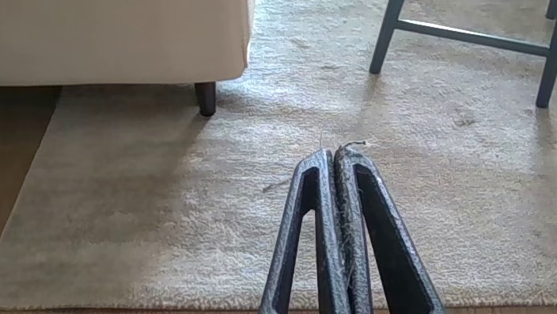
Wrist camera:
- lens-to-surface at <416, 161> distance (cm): 99
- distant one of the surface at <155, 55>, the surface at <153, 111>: surface at <153, 111>
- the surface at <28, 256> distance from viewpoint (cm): 88
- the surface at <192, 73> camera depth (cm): 94
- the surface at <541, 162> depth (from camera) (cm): 98
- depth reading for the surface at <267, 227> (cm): 90
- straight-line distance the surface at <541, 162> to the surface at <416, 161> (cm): 24
